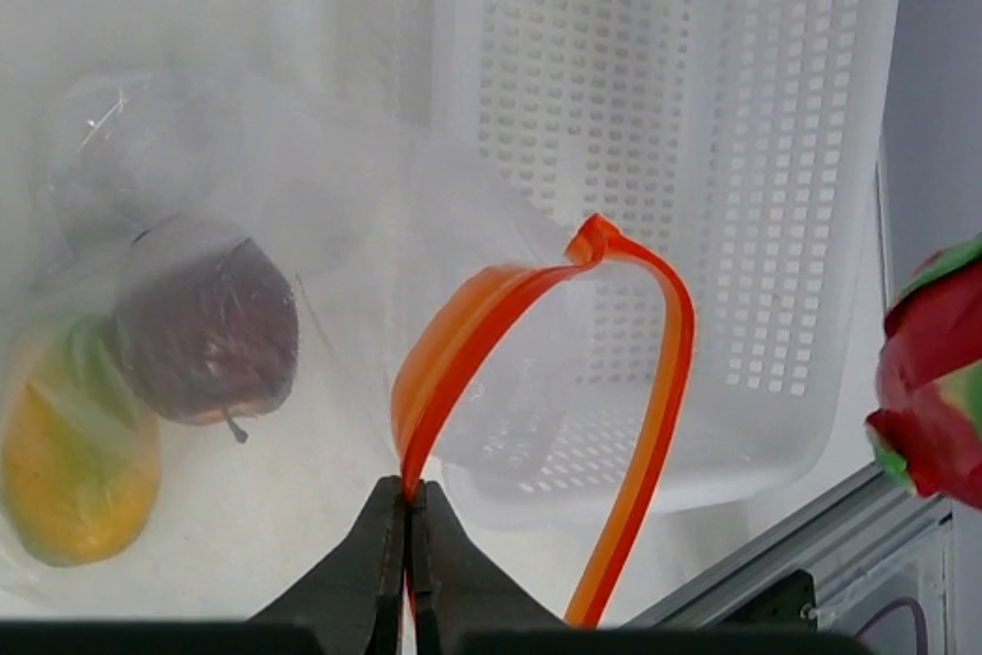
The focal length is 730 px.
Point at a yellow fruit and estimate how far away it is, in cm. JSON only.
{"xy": [77, 485], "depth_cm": 30.3}
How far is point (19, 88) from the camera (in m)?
0.309
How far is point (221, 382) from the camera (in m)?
0.303
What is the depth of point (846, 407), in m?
0.606
